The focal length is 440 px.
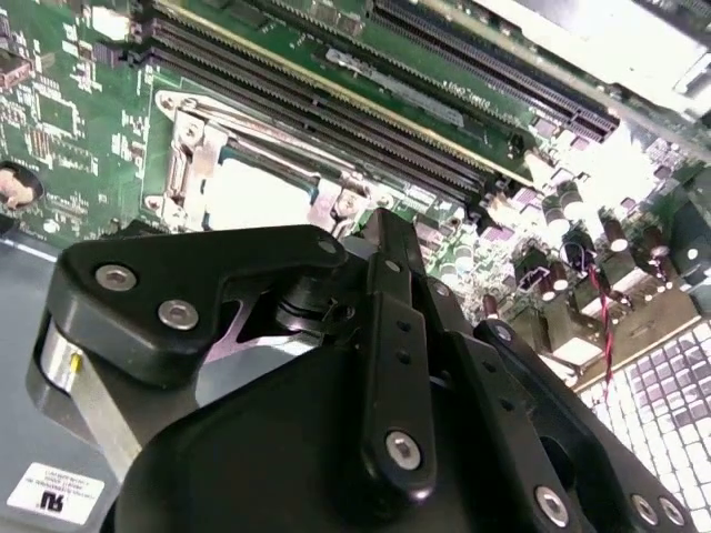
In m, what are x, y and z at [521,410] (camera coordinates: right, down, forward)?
(0.033, 0.029, 0.086)

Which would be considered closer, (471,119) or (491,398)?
(491,398)

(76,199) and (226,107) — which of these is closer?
(226,107)

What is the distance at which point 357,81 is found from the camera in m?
0.131

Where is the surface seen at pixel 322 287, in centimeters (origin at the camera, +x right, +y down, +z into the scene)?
(-0.8, 0.6, 11.1)

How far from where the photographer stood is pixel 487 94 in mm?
152

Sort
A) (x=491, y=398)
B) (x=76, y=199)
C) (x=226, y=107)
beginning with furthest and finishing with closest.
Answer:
(x=76, y=199) → (x=226, y=107) → (x=491, y=398)

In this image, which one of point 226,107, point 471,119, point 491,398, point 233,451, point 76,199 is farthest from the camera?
point 76,199

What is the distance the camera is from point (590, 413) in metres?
0.103

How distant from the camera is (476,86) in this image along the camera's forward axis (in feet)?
0.492

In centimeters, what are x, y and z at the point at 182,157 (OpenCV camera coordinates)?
(-7.2, -4.4, 18.3)

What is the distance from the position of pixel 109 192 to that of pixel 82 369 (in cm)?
16.4

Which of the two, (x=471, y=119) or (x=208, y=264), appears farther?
(x=471, y=119)

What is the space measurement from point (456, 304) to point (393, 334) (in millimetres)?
42

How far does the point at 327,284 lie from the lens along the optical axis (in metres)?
0.112

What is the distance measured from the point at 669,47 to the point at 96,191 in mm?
225

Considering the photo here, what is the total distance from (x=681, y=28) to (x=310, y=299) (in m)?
0.090

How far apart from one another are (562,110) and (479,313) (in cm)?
11.3

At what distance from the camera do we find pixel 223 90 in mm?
162

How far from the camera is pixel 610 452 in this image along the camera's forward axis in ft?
0.297

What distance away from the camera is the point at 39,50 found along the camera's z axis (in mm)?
166

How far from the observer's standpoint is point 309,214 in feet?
0.628

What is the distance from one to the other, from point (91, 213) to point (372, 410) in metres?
0.211
